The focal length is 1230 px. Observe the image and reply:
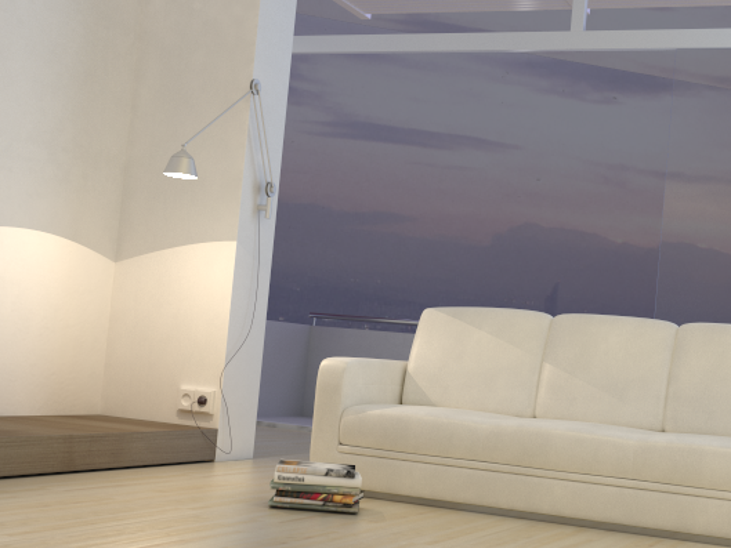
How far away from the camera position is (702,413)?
5012 mm

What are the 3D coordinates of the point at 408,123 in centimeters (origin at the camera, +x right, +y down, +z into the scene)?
(46, -159, 1300)

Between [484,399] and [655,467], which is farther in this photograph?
[484,399]

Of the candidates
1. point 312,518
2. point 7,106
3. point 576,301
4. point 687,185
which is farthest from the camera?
point 576,301

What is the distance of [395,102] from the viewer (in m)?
13.0

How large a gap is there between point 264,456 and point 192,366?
0.73 m

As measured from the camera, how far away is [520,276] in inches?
521

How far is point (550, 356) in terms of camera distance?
5398 millimetres

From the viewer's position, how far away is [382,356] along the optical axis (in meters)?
9.79

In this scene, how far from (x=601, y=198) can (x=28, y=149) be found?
28.7ft

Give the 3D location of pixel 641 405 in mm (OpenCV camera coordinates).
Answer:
(1177, 559, 5134)

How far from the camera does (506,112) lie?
43.5ft

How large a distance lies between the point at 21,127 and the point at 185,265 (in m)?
1.03

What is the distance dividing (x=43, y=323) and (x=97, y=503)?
6.06 ft

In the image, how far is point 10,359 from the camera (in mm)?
5784

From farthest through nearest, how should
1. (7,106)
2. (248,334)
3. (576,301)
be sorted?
(576,301) > (248,334) > (7,106)

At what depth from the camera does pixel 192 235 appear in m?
6.23

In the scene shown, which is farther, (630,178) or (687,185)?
(630,178)

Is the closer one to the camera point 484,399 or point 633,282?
point 484,399

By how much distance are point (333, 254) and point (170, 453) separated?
23.4ft

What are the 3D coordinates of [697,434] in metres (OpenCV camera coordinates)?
(1.38, 0.67, 5.01)

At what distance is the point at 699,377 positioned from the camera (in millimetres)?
5070

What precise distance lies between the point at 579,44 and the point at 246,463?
3.77 m
